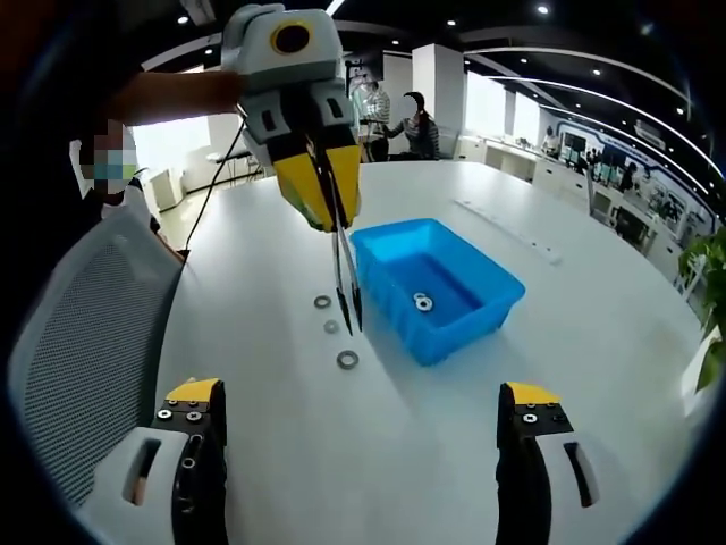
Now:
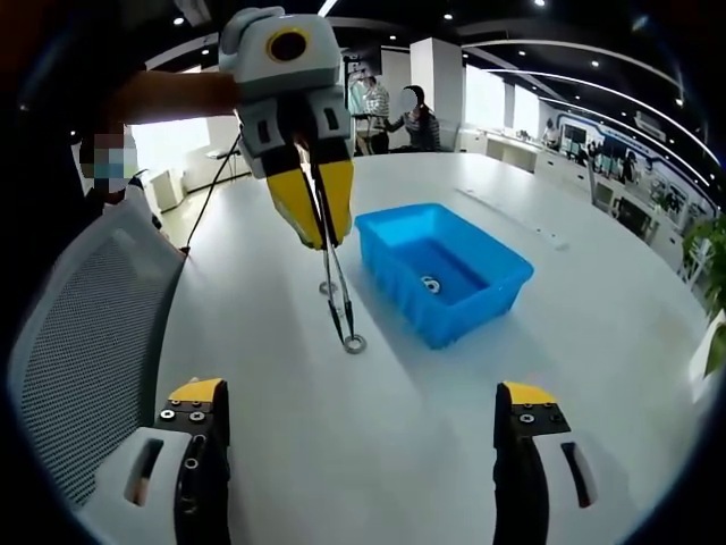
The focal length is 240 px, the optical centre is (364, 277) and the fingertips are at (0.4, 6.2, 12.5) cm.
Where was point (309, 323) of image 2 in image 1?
[303, 335]
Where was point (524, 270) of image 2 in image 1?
[516, 291]
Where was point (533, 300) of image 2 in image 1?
[526, 316]
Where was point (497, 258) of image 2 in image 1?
[490, 276]
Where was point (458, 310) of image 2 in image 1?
[449, 331]
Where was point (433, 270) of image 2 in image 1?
[427, 287]
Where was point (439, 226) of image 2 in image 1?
[434, 242]
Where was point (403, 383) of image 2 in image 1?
[394, 399]
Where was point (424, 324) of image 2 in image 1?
[415, 343]
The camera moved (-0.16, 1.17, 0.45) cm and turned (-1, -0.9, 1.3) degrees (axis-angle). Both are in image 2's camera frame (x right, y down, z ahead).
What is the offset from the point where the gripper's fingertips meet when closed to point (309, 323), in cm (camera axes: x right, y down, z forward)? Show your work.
In image 1: (303, 335)
Lens distortion: small
Without the rotation = (303, 335) rotated by (1, 0.9, -1.3) degrees = (309, 332)
Parallax in y = 332 - 323 = 9 px, too small to triangulate
Depth ≈ 21.5 cm
Right of the camera ≈ -5.1 cm
Down from the camera ≈ 4.2 cm
Offset = (right, down, depth) - fingertips = (-5.1, 4.2, 21.5) - (0.4, 6.2, 12.5) = (-5.5, -2.0, 9.0) cm
Is that point where the fingertips would close? no
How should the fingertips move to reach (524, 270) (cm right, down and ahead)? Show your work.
In image 1: (516, 291)
Lens distortion: too large to triangulate
Depth ≈ 18.8 cm
Right of the camera ≈ 14.9 cm
Down from the camera ≈ -0.7 cm
Offset = (right, down, depth) - fingertips = (14.9, -0.7, 18.8) - (0.4, 6.2, 12.5) = (14.5, -6.9, 6.3) cm
Is that point where the fingertips would close? no
